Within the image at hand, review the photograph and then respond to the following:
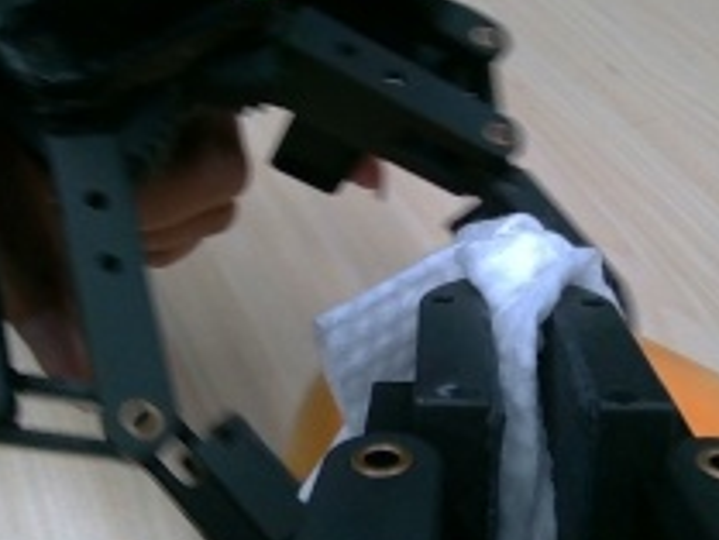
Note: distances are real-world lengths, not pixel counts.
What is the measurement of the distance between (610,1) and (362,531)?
45.9 centimetres

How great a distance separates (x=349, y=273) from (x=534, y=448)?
206 millimetres

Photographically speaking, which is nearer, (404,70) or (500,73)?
(404,70)

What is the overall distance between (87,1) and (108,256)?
0.041 meters

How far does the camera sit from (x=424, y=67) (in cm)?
15.8

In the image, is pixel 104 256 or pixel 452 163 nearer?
pixel 104 256

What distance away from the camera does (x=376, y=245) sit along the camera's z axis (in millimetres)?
300

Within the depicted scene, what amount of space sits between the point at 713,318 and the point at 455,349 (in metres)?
0.235

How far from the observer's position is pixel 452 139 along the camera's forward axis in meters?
0.142

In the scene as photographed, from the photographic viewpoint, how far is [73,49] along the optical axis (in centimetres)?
12.0

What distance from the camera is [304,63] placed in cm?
13.4

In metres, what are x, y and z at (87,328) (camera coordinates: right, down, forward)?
(-0.038, 0.008, 0.111)

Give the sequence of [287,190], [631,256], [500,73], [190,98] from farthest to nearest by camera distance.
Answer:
[500,73] > [287,190] > [631,256] > [190,98]

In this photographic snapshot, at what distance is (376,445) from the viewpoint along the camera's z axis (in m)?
0.069

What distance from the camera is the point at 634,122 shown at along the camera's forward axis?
0.364 metres

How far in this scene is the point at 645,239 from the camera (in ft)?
1.003

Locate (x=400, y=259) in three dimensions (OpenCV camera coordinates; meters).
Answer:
(0.017, -0.004, 0.294)
